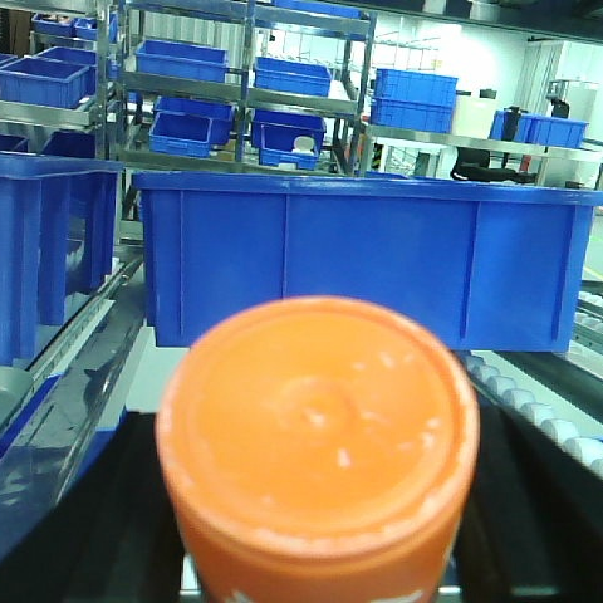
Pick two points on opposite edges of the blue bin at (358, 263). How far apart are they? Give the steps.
Real size ~ 43.7 cm
Edges: (145, 259), (584, 269)
Size in the image = sqrt((584 - 145)**2 + (269 - 259)**2) = 439 px
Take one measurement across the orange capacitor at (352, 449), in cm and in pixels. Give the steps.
Real size ~ 4.2 cm
Edges: (157, 449), (478, 449)
Size in the image = 478 - 157 = 321 px
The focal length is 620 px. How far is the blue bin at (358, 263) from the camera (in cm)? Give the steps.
Depth = focal length * real size / size in the image = 620 * 43.7 / 439 = 61.7 cm
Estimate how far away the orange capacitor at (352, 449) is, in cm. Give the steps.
Depth = focal length * real size / size in the image = 620 * 4.2 / 321 = 8.1 cm
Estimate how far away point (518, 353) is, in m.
0.681
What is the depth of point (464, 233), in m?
0.612
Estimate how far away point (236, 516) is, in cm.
7.4
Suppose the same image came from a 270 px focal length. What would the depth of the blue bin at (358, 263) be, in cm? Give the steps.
Depth = focal length * real size / size in the image = 270 * 43.7 / 439 = 26.9 cm
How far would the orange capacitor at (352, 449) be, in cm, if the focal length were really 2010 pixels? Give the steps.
Depth = focal length * real size / size in the image = 2010 * 4.2 / 321 = 26.3 cm
